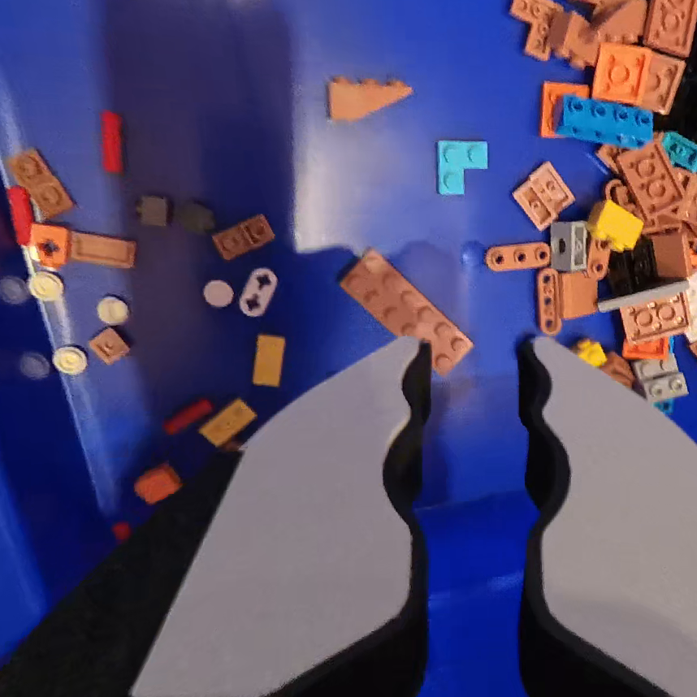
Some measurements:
Point (481,159) appears at a camera distance of 0.21 metres.
Measured in 3D, the distance from point (630,39) to point (481,159) is 0.06 metres.
From the camera's viewpoint, the closer of point (36,396) and point (36,649) is point (36,649).
Point (36,649) and point (148,620) are 0.01 metres apart.
The actual distance between point (36,396) and point (517,490) is close to 0.16 metres.
Given point (686,504) and point (630,39), the farther one from the lens is point (630,39).
Out of point (148,620) and point (517,490), the one further from the camera is point (517,490).
